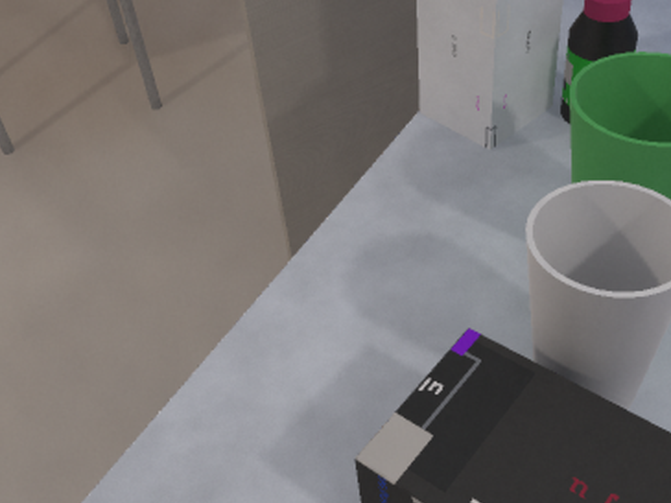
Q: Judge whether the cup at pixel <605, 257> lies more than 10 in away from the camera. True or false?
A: true
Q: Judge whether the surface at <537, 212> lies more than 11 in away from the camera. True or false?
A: true
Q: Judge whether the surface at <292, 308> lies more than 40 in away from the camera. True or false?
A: false
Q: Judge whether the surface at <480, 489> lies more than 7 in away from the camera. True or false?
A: true
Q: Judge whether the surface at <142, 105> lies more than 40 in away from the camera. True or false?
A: true
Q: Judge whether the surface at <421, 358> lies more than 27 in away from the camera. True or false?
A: false
